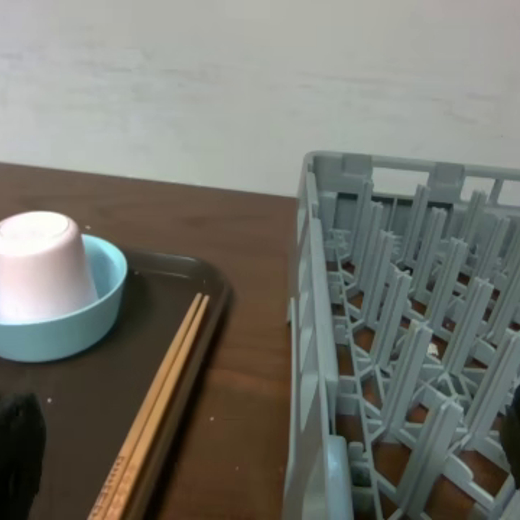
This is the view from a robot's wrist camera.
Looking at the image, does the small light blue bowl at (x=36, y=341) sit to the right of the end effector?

No.

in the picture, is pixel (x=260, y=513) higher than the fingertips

No.

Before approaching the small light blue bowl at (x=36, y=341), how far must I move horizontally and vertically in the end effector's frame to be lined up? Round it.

Left by 15 centimeters, then down by 11 centimeters.

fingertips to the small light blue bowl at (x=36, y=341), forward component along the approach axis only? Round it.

Approximately 18 centimeters.

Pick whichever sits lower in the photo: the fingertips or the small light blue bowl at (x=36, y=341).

The fingertips.

